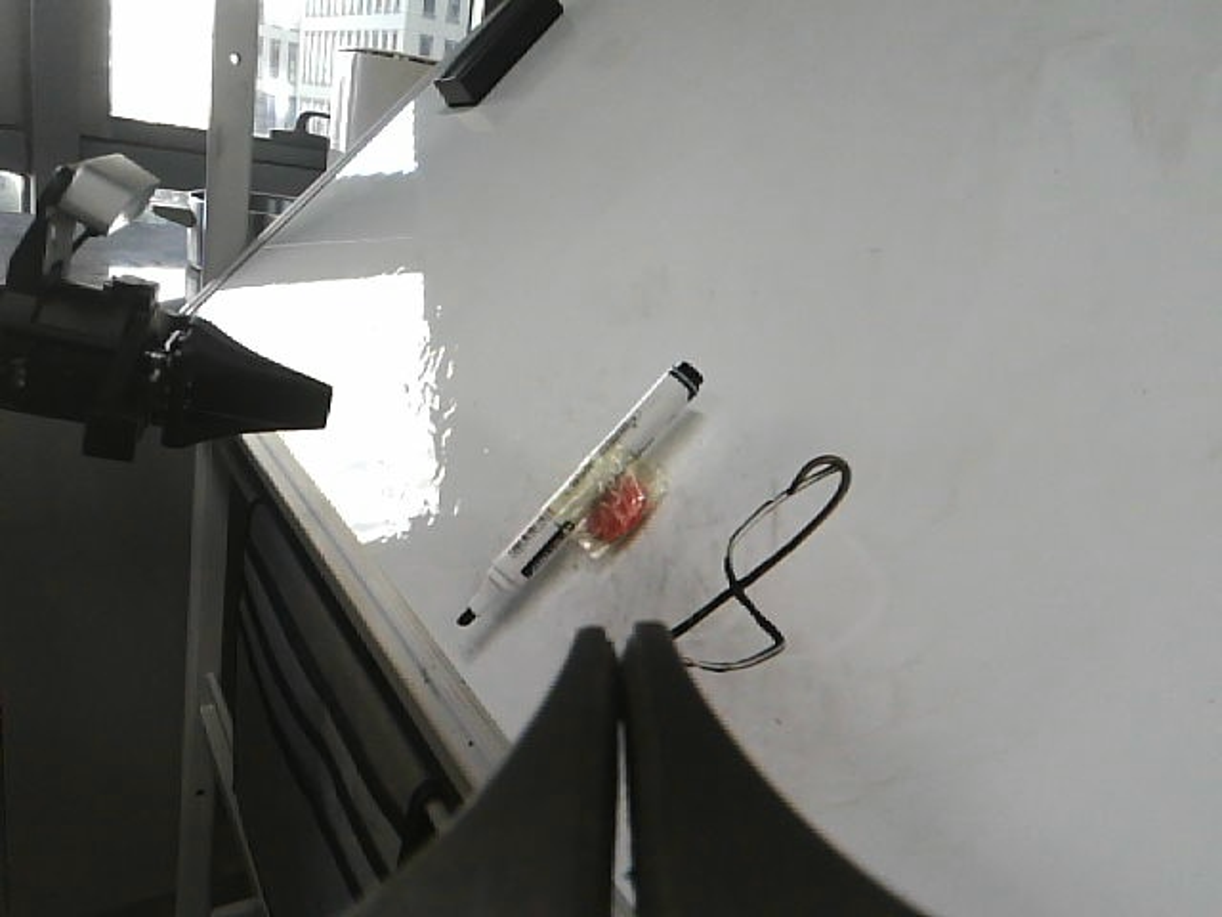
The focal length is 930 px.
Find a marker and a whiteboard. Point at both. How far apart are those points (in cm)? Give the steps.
Marker: pixel (669, 396), depth ≈ 38.0 cm
Whiteboard: pixel (923, 234), depth ≈ 39.2 cm
Gap in the image plane ≈ 12.7 cm
Depth gap = 39.2 - 38.0 = 1.2 cm
Straight-line distance = sqrt(gap in the image plane^2 + depth gap^2) = sqrt(12.7^2 + 1.2^2) = 12.8 cm
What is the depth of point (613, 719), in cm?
8.8
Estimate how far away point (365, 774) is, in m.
0.485
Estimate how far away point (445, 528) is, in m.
0.454
